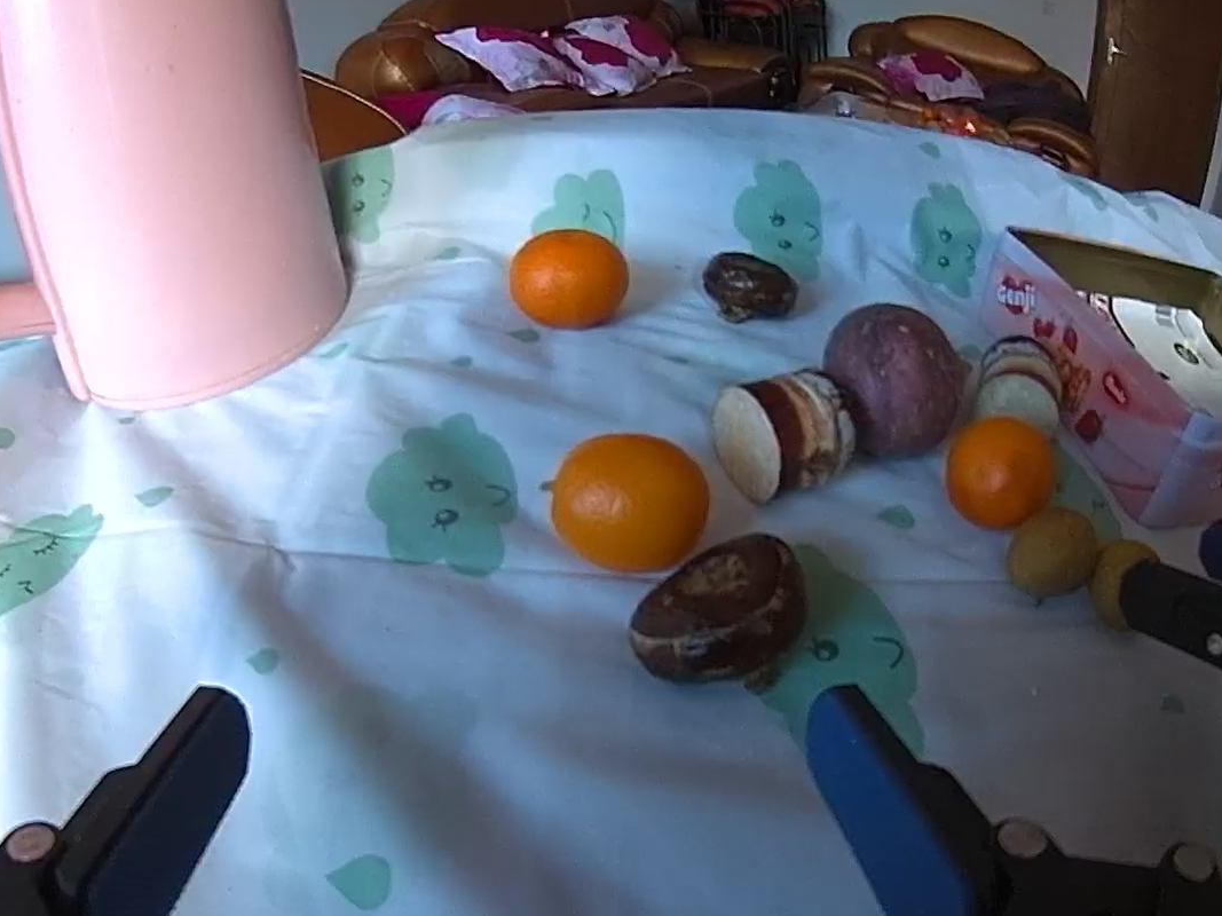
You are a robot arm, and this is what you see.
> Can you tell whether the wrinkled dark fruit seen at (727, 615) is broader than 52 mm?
no
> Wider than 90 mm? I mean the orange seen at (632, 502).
no
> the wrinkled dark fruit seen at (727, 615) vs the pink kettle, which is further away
the pink kettle
